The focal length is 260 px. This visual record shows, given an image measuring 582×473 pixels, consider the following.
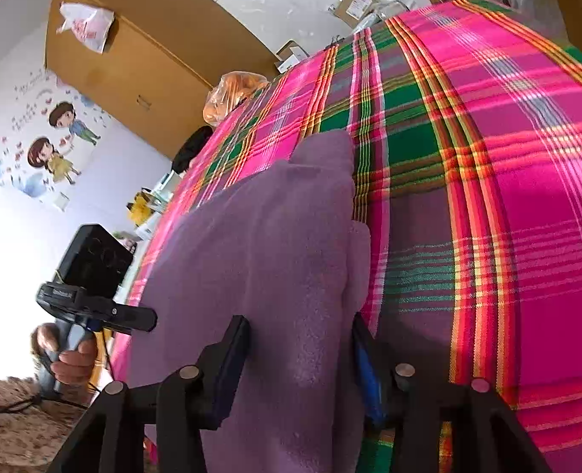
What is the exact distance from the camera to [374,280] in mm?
127

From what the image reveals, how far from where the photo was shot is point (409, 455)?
0.039 m

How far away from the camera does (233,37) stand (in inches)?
43.03

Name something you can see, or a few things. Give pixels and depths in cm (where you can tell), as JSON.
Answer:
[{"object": "plaid cover", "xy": [513, 209], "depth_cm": 9.0}, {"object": "floral quilt", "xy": [563, 251]}, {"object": "orange bag", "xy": [232, 94], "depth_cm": 82.9}, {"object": "white plastic bag", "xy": [87, 26]}, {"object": "wooden wardrobe", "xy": [142, 68], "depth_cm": 93.2}]

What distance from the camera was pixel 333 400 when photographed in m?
0.087

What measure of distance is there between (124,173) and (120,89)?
0.562 metres

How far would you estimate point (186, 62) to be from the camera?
916 millimetres

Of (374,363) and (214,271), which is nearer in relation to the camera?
(374,363)

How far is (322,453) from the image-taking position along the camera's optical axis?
2.95 inches

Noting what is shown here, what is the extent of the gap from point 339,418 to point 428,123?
187 millimetres

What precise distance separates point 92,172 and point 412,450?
1838 millimetres

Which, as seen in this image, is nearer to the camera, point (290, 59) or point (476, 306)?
point (476, 306)

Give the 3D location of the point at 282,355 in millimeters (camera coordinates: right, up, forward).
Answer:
(-4, -48, 99)

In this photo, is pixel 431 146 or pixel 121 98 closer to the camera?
pixel 431 146

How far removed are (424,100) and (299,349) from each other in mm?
202

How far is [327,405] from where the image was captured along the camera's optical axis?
0.085 meters

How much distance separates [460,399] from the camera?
2.24 inches

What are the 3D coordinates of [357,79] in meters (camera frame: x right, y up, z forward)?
(0.078, 0.192, 0.271)
